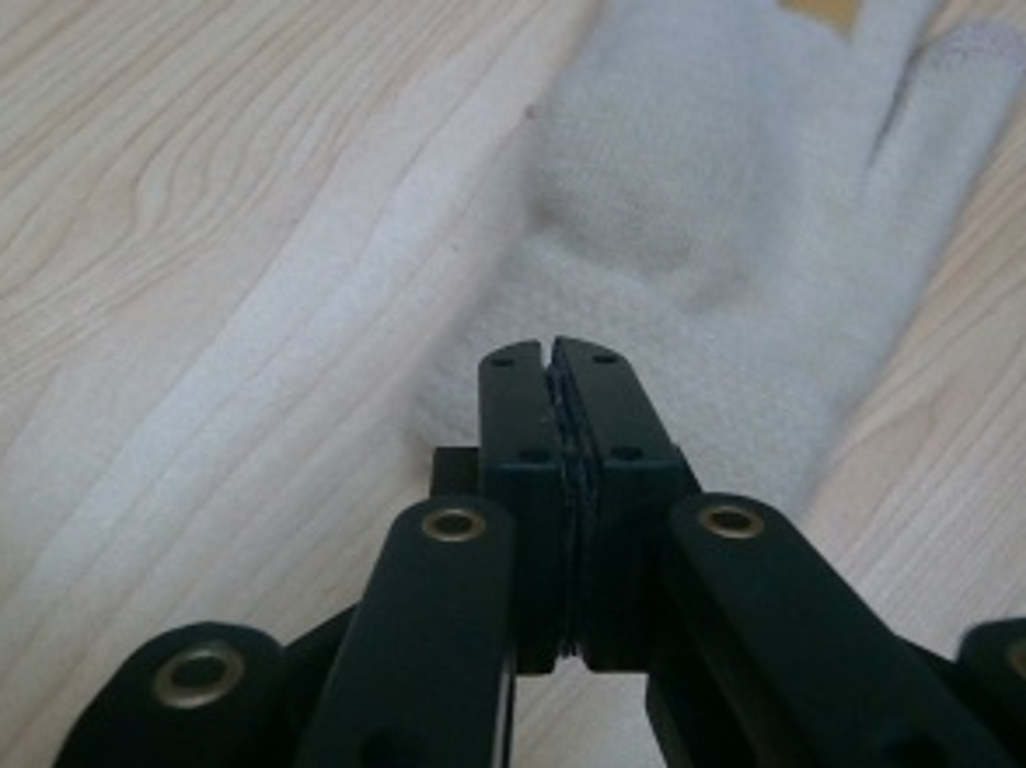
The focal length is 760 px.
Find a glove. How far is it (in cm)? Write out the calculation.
Position in the image: (759, 148)
Opposite edges: (532, 155), (910, 319)
Span in pixels = √((910 - 532)² + (319 - 155)²) = 412 px
Real span ≈ 9.4 cm
Distance from the camera = focal length × real span / span in pixels = 760 × 9.4 / 412 = 17.3 cm
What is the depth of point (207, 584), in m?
0.148
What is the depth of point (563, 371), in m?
0.119
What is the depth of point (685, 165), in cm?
17.0
